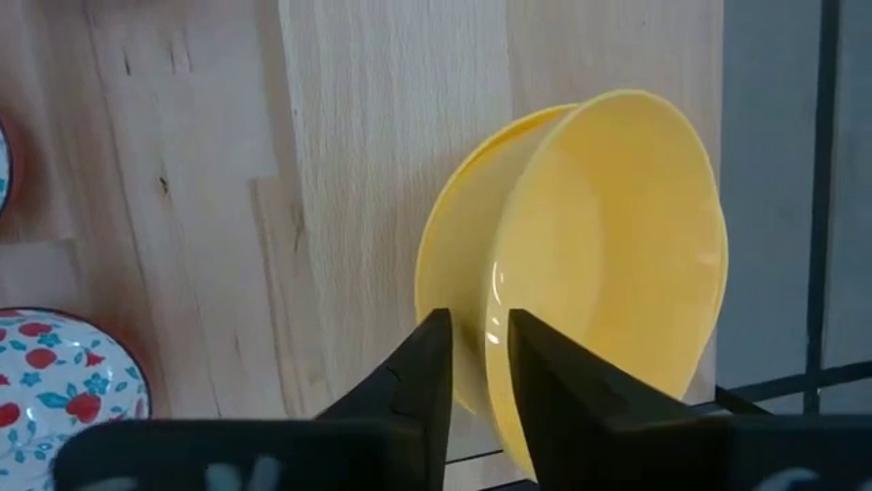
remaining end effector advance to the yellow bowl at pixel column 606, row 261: 2.7 in
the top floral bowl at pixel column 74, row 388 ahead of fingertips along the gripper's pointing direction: 5.5 in
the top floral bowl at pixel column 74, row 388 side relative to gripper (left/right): left
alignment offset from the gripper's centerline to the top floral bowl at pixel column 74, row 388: 9.8 in to the left, 5.2 in down
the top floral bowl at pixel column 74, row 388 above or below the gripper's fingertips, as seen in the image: below
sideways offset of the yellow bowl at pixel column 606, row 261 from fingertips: 2.3 in to the right
